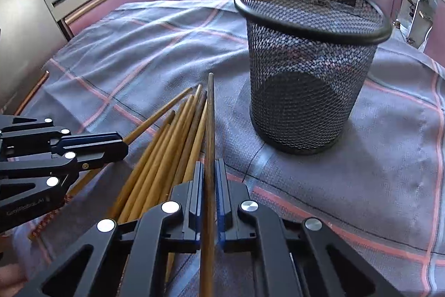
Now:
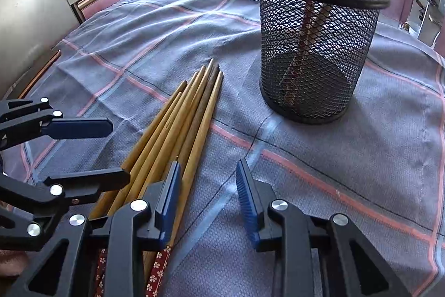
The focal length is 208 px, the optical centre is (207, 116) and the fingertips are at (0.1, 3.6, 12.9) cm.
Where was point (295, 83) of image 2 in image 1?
[286, 113]
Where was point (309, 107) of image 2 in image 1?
[301, 137]
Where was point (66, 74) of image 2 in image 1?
[54, 99]
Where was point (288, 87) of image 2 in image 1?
[279, 116]
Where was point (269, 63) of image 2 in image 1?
[259, 91]
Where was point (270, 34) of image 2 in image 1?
[259, 59]
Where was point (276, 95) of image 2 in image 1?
[267, 127]
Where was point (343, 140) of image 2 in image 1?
[337, 171]
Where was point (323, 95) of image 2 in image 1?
[316, 123]
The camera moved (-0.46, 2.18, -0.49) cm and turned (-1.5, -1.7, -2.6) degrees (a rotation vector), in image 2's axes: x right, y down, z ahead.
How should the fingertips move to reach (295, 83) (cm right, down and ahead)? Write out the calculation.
In image 1: (286, 113)
Lens distortion: too large to triangulate
Estimated depth ≈ 12.6 cm
Right of the camera ≈ 5.7 cm
Down from the camera ≈ -2.1 cm
Offset = (right, down, depth) - fingertips = (5.7, -2.1, 12.6) - (0.1, 3.6, 12.9) = (5.6, -5.7, -0.3) cm
Between the fingers? no
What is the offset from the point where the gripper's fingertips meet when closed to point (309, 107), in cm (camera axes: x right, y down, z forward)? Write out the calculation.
In image 1: (301, 137)
Lens distortion: too large to triangulate
Estimated depth ≈ 13.2 cm
Right of the camera ≈ 7.1 cm
Down from the camera ≈ -0.6 cm
Offset = (right, down, depth) - fingertips = (7.1, -0.6, 13.2) - (0.1, 3.6, 12.9) = (7.0, -4.2, 0.3) cm
Between the fingers? no
